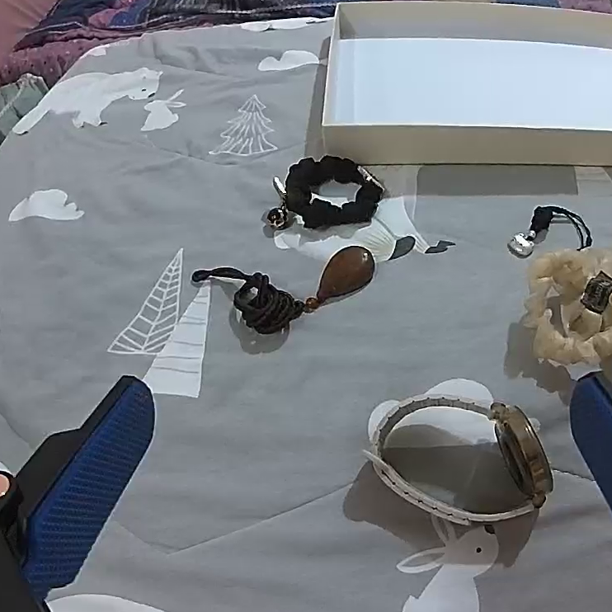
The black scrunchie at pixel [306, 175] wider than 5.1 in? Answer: no
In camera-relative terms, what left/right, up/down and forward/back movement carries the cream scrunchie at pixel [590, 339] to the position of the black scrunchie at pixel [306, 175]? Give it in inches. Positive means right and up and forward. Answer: [-5.9, 3.6, 4.0]
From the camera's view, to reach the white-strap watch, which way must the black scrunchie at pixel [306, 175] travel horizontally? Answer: right
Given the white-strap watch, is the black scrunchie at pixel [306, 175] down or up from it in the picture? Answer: up
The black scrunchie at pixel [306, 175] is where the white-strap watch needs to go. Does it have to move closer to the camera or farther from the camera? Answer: farther
